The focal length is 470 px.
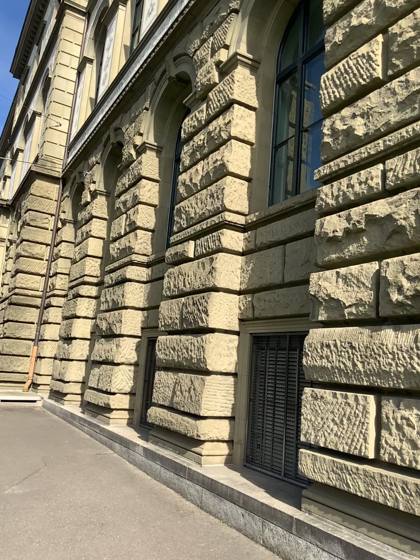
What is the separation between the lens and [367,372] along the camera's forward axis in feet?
11.4

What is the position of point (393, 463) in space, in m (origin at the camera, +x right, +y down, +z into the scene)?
(1.26, 1.29, 3.17)

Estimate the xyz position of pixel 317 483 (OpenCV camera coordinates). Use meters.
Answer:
(0.86, 1.67, 3.72)

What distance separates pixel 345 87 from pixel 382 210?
1.40 m

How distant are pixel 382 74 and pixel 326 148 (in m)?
0.79

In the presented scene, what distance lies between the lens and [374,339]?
3.47 meters

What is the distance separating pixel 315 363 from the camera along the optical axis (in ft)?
12.9

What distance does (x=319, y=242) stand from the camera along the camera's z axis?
4234 mm

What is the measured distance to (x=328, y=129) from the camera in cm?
443

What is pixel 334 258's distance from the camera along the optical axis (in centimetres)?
404

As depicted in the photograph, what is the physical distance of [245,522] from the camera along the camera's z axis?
4184 millimetres

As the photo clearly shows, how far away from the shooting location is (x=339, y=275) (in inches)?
154

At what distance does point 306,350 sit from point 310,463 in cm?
92

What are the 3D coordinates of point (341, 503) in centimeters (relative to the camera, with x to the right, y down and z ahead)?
(100, 173, 352)

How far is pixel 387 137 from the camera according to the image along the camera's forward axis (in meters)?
3.76
